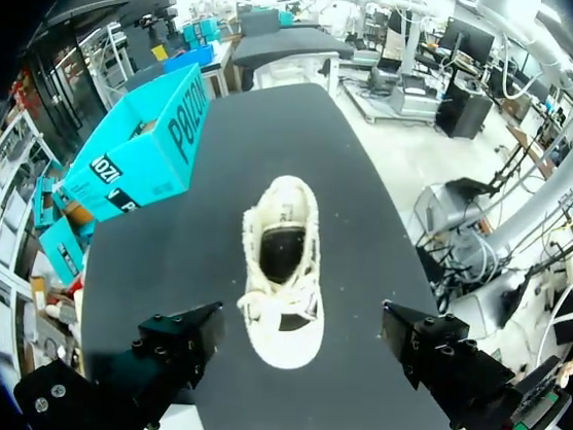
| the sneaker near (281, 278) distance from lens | 0.227 m |
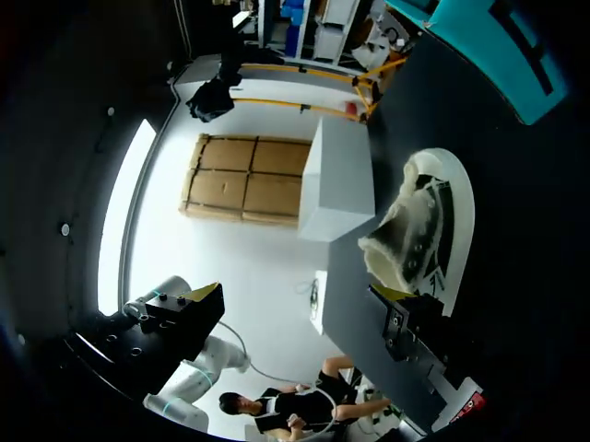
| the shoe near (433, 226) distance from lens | 0.170 m |
